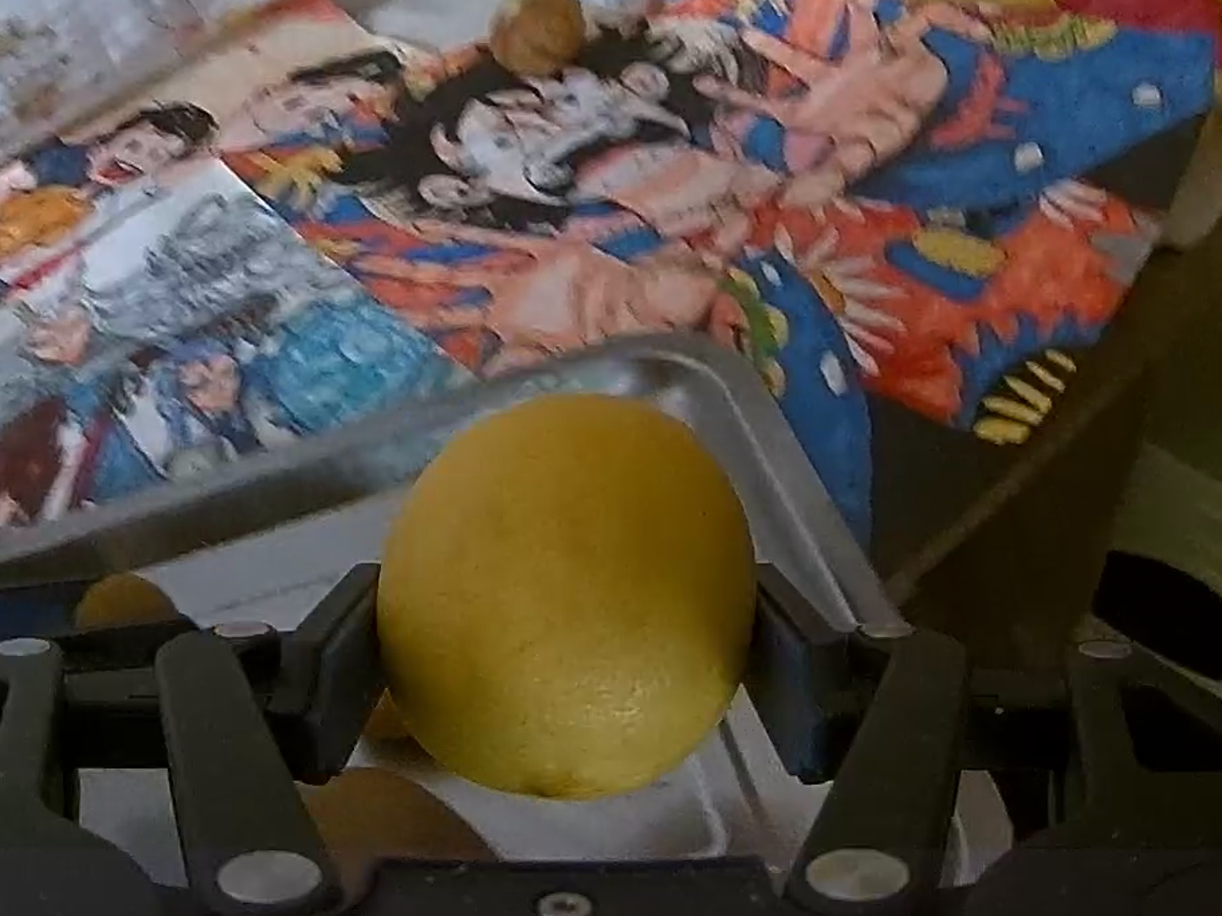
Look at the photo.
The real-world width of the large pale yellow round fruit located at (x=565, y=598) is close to 0.045 m.
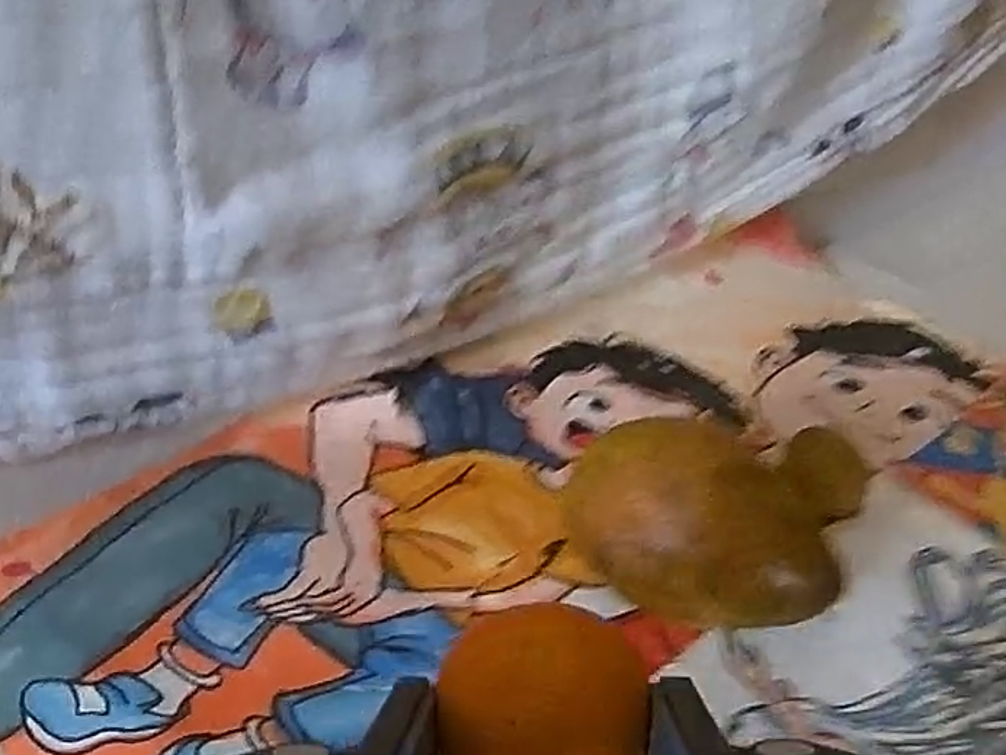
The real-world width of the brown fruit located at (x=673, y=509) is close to 0.046 m.
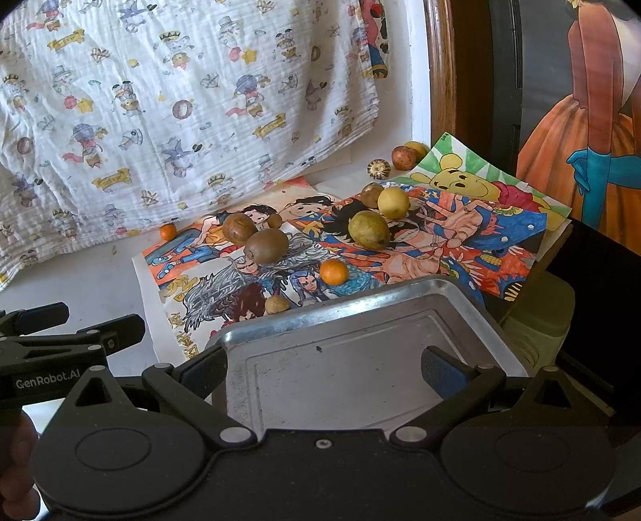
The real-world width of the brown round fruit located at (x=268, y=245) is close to 0.064 m.
